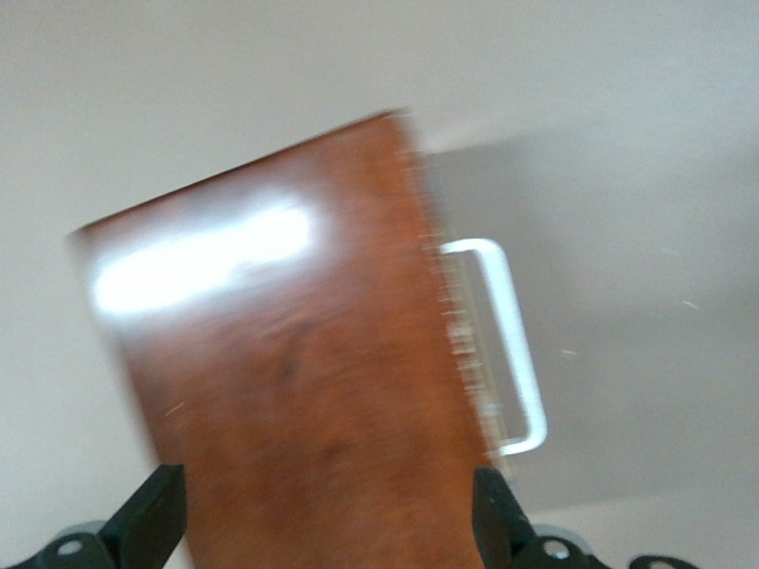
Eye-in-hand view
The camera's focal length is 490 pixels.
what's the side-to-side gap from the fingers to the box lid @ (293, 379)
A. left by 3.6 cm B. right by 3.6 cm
A
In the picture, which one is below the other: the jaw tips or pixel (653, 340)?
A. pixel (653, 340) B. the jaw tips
B
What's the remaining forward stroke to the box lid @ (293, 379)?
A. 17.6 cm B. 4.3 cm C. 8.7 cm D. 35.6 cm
A
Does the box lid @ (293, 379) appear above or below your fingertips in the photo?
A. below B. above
B
